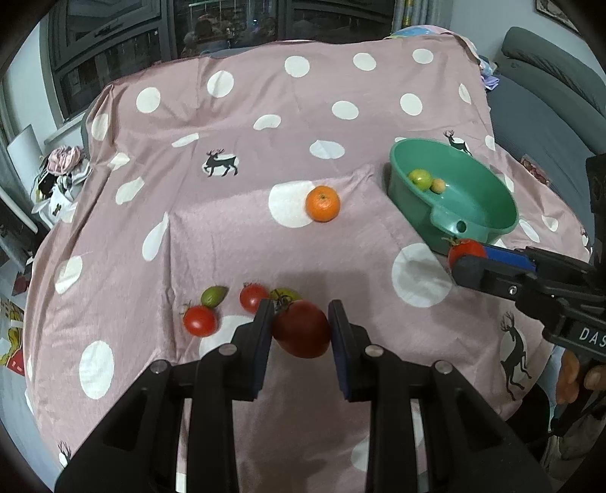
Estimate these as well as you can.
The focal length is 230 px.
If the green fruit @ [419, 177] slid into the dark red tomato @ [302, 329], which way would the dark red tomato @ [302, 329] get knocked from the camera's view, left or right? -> left
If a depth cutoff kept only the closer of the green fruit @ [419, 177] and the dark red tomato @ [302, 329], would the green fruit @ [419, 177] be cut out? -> yes
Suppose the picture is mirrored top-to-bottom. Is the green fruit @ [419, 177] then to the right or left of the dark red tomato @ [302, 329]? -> right
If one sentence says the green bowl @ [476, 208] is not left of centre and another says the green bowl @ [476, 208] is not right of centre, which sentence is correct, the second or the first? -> the first
